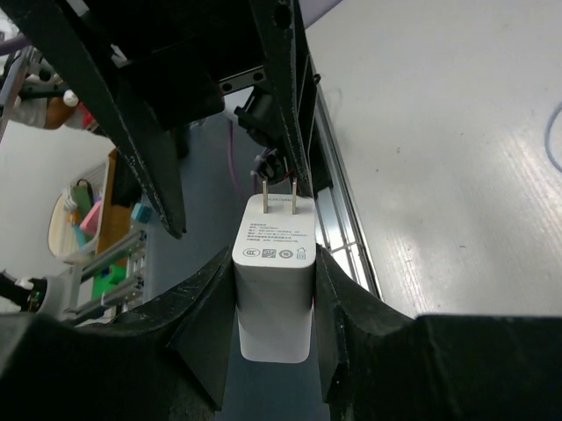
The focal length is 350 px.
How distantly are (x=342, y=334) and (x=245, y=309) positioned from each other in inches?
3.22

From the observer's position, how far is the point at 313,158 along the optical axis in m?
0.578

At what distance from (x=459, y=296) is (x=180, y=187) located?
333mm

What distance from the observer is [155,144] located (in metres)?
0.183

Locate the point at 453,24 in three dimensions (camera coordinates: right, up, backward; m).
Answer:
(0.247, 0.274, -0.509)

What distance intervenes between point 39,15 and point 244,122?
353 millimetres

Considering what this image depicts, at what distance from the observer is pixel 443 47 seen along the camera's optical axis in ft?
1.662

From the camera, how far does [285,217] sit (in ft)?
0.477

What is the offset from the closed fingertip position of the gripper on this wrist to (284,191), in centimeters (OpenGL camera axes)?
(0.0, 4.8, -45.0)

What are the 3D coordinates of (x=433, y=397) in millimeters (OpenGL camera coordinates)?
(13, -18, -32)

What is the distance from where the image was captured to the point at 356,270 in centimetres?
46.7

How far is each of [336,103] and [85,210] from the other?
41.69 inches

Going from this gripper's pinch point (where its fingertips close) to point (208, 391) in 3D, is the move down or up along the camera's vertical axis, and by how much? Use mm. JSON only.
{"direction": "down", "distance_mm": 31}

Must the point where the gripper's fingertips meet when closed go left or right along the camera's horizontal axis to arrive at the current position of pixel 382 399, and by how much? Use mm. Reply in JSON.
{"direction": "right", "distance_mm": 19}

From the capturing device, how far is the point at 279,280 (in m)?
0.126

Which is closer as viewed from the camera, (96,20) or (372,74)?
(96,20)

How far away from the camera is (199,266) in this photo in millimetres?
671

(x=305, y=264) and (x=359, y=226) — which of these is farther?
(x=359, y=226)

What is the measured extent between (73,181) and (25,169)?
3.565 ft

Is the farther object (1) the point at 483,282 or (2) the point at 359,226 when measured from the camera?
(2) the point at 359,226

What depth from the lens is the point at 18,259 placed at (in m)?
1.722

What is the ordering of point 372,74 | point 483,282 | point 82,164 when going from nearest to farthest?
point 483,282 → point 372,74 → point 82,164

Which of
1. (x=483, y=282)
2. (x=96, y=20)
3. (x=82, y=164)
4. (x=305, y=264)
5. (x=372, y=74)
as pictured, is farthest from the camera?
(x=82, y=164)

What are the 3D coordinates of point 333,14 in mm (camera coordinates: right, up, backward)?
(91, 393, -692)

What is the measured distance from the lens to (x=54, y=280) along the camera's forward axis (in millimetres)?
903

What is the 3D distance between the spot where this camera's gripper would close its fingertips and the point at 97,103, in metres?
0.103

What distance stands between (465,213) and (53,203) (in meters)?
1.924
